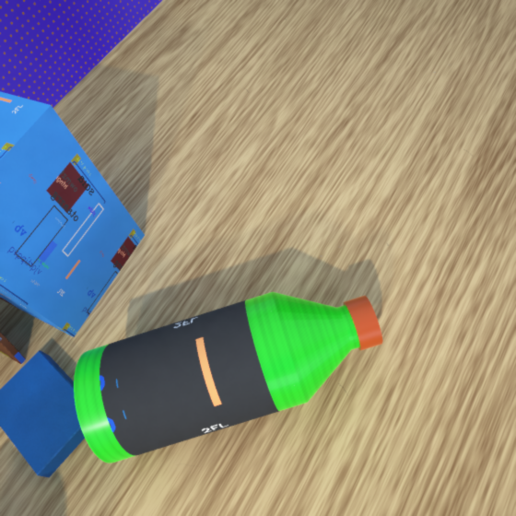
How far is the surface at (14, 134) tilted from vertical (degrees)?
90
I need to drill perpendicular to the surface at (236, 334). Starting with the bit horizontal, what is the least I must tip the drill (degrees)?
87
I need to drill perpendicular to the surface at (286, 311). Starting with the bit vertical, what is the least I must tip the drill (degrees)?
34
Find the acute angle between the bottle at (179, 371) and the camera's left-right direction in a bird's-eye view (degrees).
14
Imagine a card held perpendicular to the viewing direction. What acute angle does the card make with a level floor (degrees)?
32
